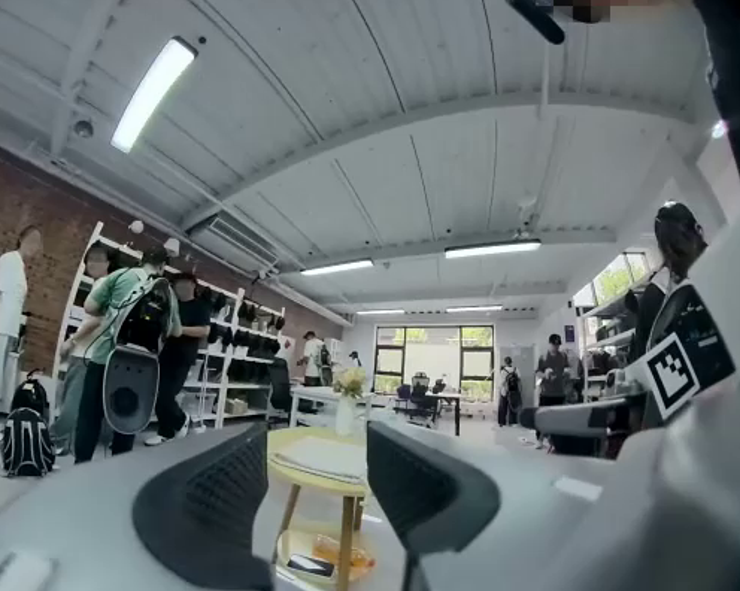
Q: Find out if pixel <272, 126> is farther than 3 metres from the camera
Format: JSON
A: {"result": false}
Q: Could you figure out which of pixel <406, 344> and the table at <327, 484> is farther away? Format: JSON
A: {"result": "pixel <406, 344>"}
Q: I want to know how far pixel <290, 235> is from the camera. Use meters. Format: JSON
A: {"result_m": 3.24}
